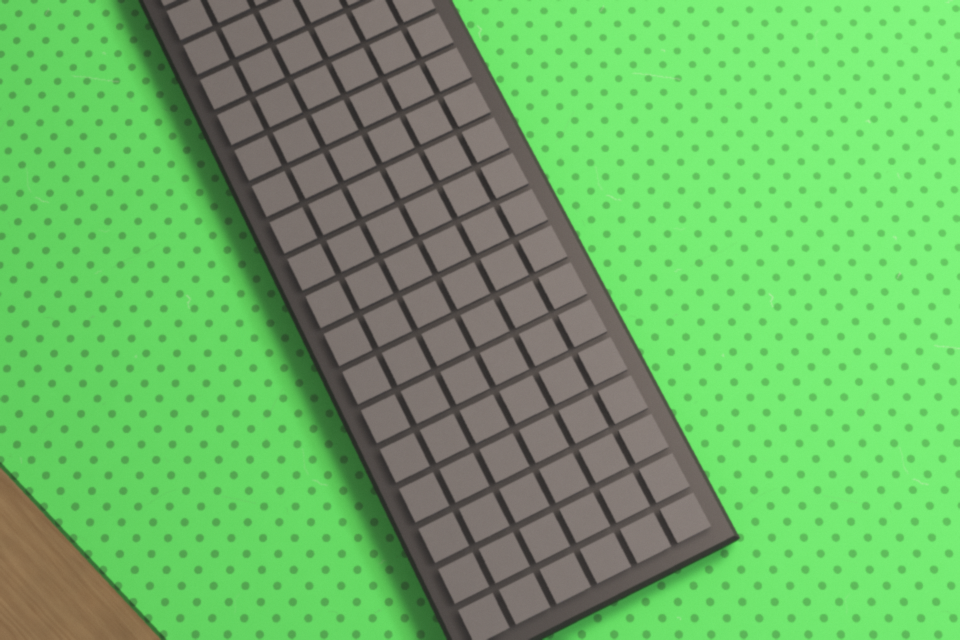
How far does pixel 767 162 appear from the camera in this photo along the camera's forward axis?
2.565 ft

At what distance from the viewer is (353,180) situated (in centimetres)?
76.8

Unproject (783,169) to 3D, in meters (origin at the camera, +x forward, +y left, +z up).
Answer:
(0.781, -0.138, 0.069)

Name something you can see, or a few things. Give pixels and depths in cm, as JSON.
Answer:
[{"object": "keyboard", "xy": [445, 307], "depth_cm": 74.9}]

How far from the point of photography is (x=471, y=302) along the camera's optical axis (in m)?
0.75

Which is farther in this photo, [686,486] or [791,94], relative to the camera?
[791,94]

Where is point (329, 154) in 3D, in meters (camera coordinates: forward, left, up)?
(0.771, 0.068, 0.074)

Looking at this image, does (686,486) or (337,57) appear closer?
(686,486)

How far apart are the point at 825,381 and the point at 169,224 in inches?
11.91

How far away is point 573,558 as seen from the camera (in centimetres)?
72.0

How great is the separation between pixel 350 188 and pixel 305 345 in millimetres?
73

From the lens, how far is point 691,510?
725 millimetres

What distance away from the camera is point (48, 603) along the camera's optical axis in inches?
56.92

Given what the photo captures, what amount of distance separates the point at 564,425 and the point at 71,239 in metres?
0.24

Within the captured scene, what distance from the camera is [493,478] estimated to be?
28.76 inches

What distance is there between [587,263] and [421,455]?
0.369ft

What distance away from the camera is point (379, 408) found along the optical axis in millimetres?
738

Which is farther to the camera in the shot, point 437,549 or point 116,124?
point 116,124
